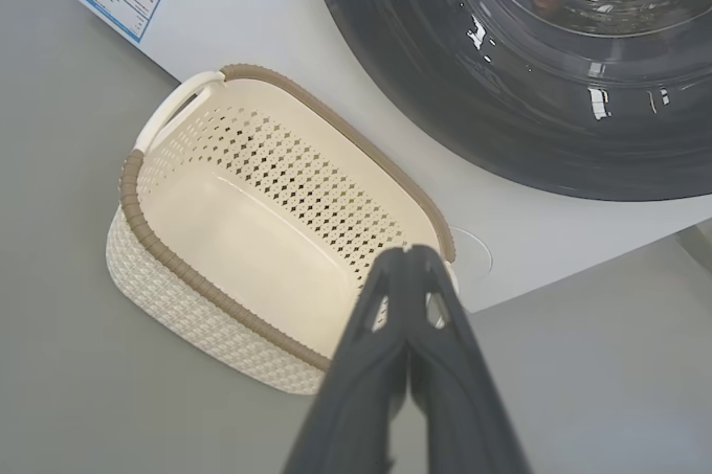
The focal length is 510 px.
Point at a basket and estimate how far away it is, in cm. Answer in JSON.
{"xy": [265, 200], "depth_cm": 55.3}
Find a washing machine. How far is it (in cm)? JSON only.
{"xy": [632, 8], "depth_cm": 38.5}
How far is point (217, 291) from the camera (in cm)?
32.4
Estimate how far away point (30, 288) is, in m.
0.380
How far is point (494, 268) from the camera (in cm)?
59.9
